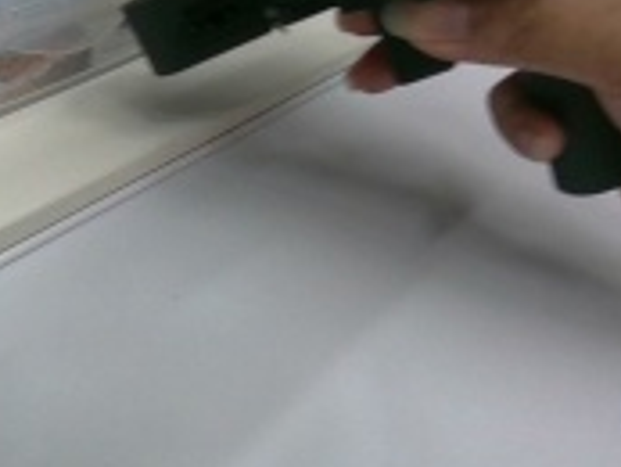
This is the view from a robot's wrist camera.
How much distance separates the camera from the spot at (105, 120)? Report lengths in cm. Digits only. 25.7
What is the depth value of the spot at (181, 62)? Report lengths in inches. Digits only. 9.1
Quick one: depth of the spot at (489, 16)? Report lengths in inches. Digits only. 8.1
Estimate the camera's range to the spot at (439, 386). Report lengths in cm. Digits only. 23.1
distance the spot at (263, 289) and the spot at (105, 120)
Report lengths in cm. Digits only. 7.9
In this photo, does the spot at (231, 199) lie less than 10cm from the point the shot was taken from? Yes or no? no
